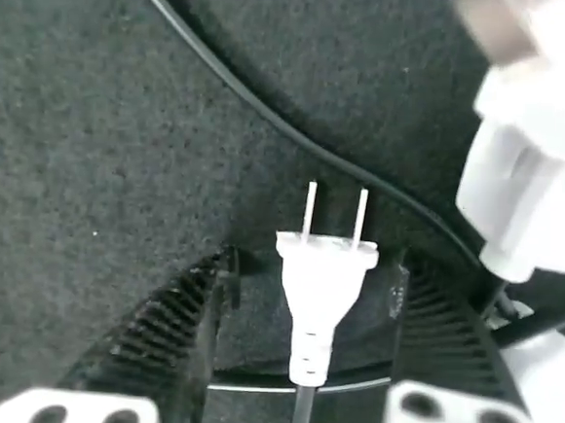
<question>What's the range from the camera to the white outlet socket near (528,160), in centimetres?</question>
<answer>8.9 cm</answer>
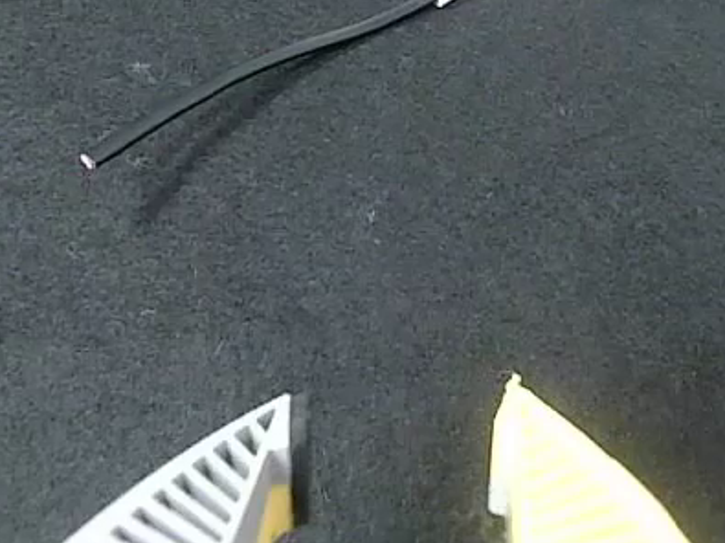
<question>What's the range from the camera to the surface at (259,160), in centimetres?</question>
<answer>23.7 cm</answer>
